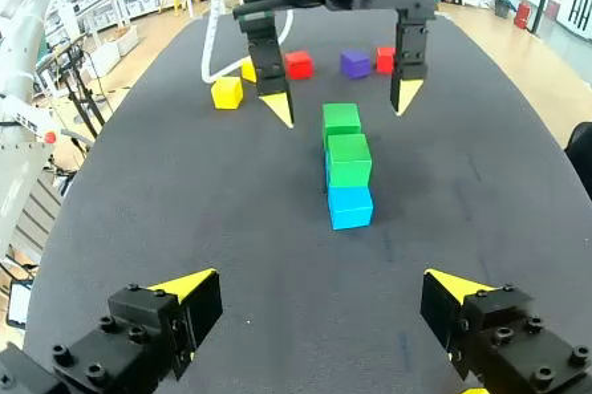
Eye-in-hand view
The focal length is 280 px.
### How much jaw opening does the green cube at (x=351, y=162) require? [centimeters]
3.1 cm

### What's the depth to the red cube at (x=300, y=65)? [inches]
14.3 in

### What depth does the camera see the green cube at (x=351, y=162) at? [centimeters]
20.1 cm

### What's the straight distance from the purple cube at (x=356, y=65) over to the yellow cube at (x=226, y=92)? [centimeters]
17.7 cm

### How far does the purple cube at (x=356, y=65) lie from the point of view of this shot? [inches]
14.3 in

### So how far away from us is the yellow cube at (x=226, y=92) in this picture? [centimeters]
31.7 cm

